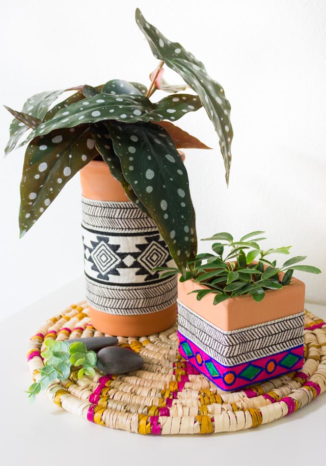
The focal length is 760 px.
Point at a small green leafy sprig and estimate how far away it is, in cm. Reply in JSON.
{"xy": [240, 268], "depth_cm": 86.3}
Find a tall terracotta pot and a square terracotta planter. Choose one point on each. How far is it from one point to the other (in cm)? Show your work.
Tall terracotta pot: pixel (123, 260), depth ~ 90.3 cm
Square terracotta planter: pixel (242, 334), depth ~ 79.7 cm
Gap in the image plane ~ 15.0 cm
Depth gap = 90.3 - 79.7 = 10.6 cm
Distance = sqrt(gap in the image plane**2 + depth gap**2) = sqrt(15.0**2 + 10.6**2) = 18.4 cm
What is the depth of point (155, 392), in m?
0.82
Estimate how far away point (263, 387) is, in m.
0.82
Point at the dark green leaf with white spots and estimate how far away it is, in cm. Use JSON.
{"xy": [194, 81], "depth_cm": 77.6}
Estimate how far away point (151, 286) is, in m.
0.92
